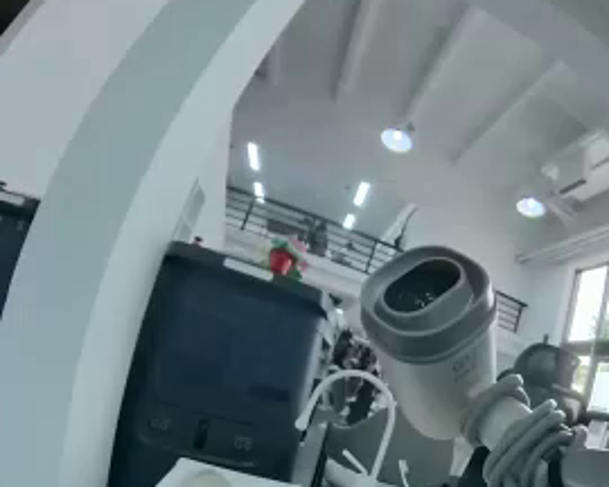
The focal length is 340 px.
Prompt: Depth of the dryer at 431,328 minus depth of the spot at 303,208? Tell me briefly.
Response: Approximately -6.93 m.

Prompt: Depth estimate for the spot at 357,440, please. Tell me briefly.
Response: I'd estimate 0.94 m.

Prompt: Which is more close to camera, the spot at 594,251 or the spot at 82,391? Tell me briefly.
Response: The spot at 82,391.

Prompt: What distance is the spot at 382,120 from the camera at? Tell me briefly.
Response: I'd estimate 6.37 m.

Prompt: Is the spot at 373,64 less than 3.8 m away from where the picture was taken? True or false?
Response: False.

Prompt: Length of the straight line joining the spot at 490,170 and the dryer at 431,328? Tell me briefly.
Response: Estimated: 7.22 m.

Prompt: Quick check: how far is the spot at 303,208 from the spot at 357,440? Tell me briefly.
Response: Estimated: 6.29 m.

